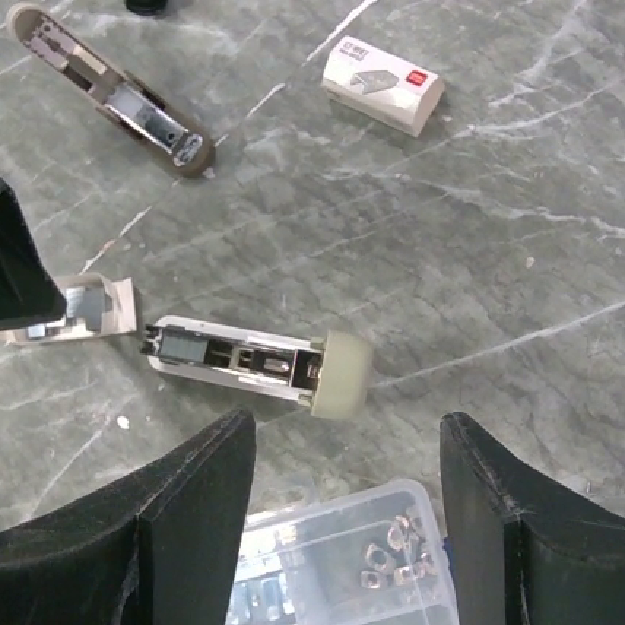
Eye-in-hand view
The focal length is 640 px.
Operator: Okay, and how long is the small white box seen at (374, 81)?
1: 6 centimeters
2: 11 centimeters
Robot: 1
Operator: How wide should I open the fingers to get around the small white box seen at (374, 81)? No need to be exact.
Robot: 3 centimeters
